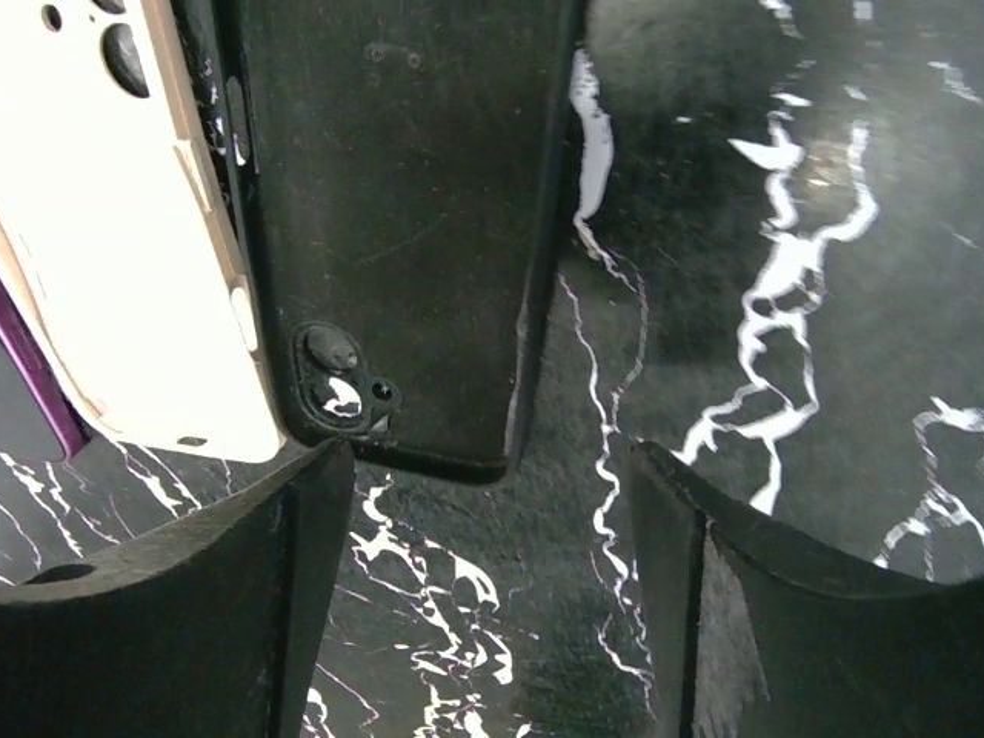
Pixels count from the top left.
How far left or right should I steer the arm to line up with the cream phone case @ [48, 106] in meters? left: 0.107
Give the depth of the cream phone case relative to the camera. Report lengths in meters. Just the number. 0.161
